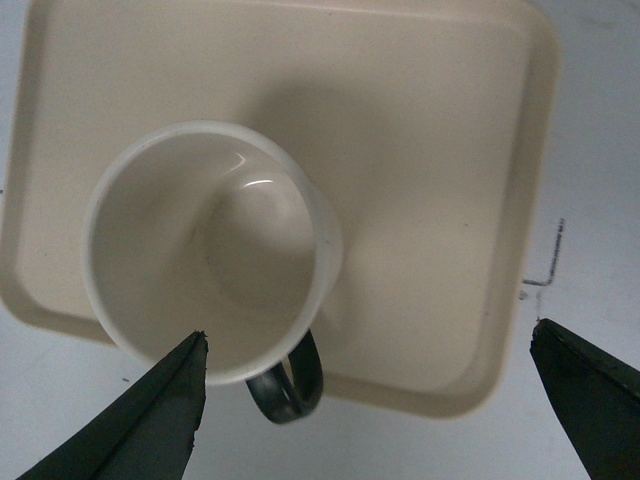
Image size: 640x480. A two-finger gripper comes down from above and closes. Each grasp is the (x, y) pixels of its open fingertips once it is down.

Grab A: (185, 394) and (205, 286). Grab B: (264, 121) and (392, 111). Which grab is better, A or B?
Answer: A

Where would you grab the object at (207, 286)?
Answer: [[239, 208], [273, 86]]

